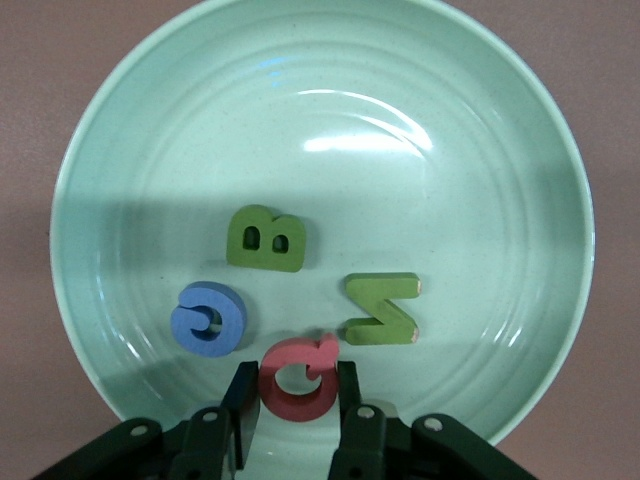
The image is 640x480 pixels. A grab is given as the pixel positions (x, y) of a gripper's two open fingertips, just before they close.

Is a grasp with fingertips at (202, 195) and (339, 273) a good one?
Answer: Yes

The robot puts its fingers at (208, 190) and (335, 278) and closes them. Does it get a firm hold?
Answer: Yes

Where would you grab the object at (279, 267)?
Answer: [[262, 290], [278, 179]]

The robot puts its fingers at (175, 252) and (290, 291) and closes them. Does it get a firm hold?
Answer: No

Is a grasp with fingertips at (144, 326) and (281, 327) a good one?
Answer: No

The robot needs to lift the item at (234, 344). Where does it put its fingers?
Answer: [[160, 277], [261, 354]]

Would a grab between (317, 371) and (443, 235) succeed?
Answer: Yes

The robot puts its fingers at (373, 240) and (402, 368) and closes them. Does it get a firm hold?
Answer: Yes

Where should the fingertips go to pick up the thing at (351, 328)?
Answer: [[375, 244], [391, 366]]

